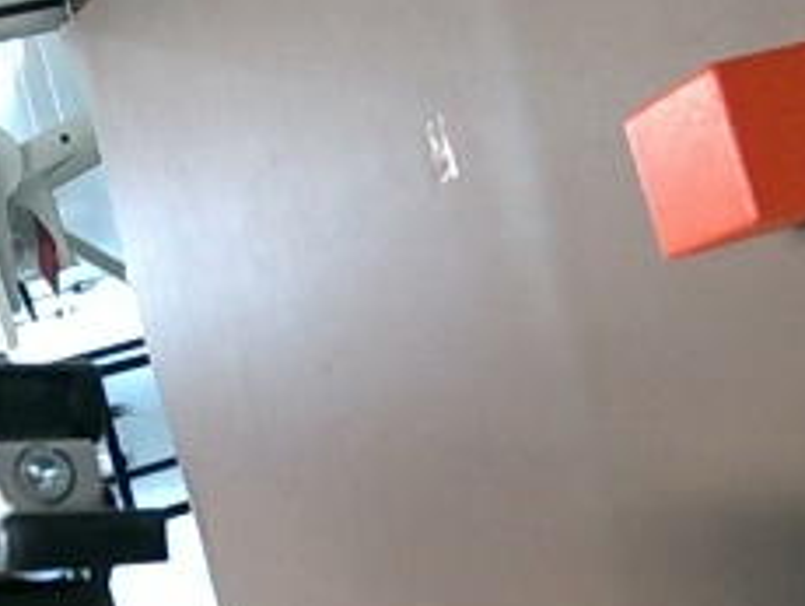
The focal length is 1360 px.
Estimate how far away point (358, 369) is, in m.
0.852
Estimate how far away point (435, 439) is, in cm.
77.3
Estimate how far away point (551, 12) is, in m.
0.550
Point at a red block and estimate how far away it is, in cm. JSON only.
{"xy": [761, 141], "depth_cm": 39.8}
